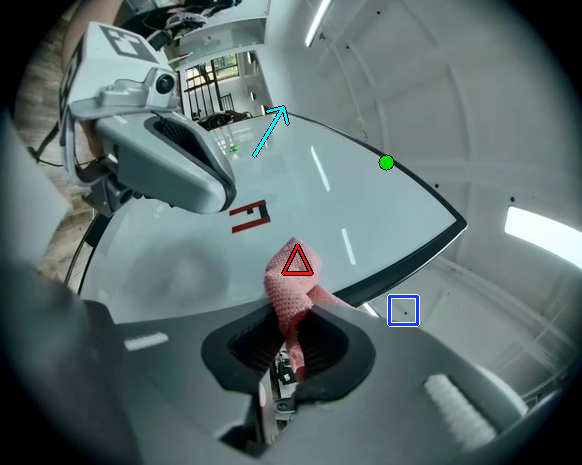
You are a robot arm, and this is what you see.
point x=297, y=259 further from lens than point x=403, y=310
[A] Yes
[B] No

B

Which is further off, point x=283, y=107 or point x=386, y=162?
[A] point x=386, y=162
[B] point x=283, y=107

B

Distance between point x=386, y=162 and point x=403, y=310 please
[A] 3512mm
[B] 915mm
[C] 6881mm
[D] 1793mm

A

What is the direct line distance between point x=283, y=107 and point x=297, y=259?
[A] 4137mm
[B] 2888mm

A

